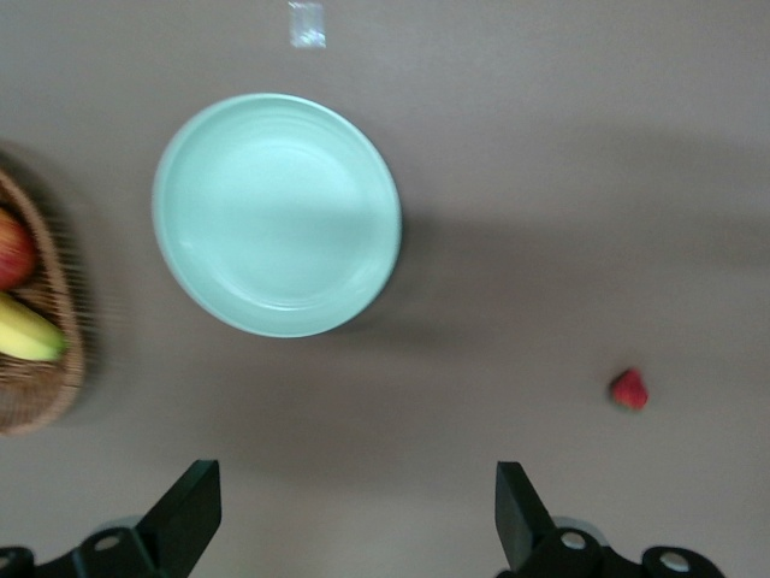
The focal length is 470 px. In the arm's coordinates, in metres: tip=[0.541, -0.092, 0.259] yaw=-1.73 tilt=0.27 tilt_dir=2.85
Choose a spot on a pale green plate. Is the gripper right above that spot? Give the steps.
Pale green plate: pixel (278, 216)
Spot straight below the gripper: (386, 268)
Gap right in the picture ≈ -0.092 m
Gap up in the picture ≈ 0.041 m
Picture right, in the arm's axes = (cos(yaw), sin(yaw)) = (cos(-1.73), sin(-1.73)) = (-0.159, -0.987)
Picture up, in the arm's axes = (-sin(yaw), cos(yaw)) = (0.987, -0.159)
Move = gap right × picture right + gap up × picture up = -0.092 × (-0.159, -0.987) + 0.041 × (0.987, -0.159) = (0.055, 0.084) m
Target = tip + move = (0.541, -0.092) + (0.055, 0.084) = (0.596, -0.008) m
Distance to move = √(0.055² + 0.084²) = 0.100 m
Lined up (within 0.02 m)? 0.100 ≥ 0.02, so no
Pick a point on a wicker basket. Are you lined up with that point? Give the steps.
Wicker basket: pixel (54, 379)
Spot straight below the gripper: (386, 268)
Gap right in the picture ≈ -0.317 m
Gap up in the picture ≈ -0.109 m
Picture right, in the arm's axes = (cos(yaw), sin(yaw)) = (cos(-1.73), sin(-1.73)) = (-0.159, -0.987)
Picture up, in the arm's axes = (-sin(yaw), cos(yaw)) = (0.987, -0.159)
Move = gap right × picture right + gap up × picture up = -0.317 × (-0.159, -0.987) + (-0.109) × (0.987, -0.159) = (-0.057, 0.330) m
Target = tip + move = (0.541, -0.092) + (-0.057, 0.330) = (0.484, 0.238) m
Distance to move = √((-0.057)² + 0.330²) = 0.335 m
Lined up (within 0.02 m)? 0.335 ≥ 0.02, so no
